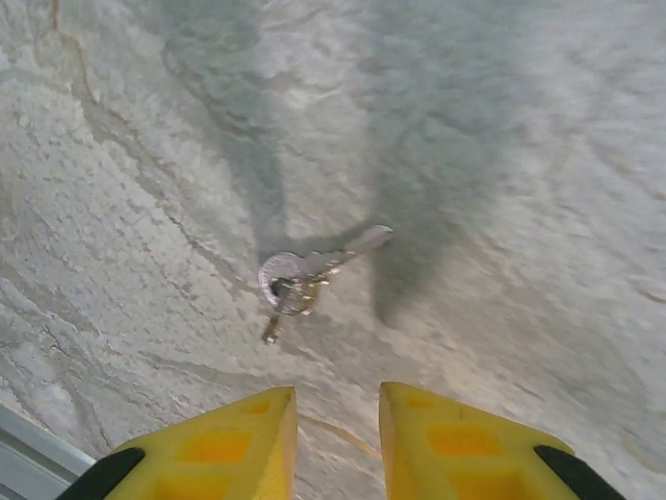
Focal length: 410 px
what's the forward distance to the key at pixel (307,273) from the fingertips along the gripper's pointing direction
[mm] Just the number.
16
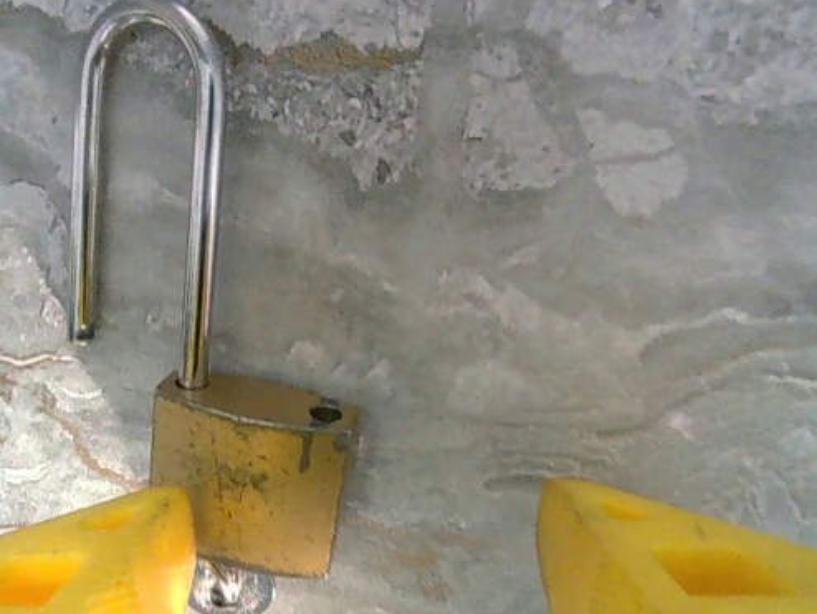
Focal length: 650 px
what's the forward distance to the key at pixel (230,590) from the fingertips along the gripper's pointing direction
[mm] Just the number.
10
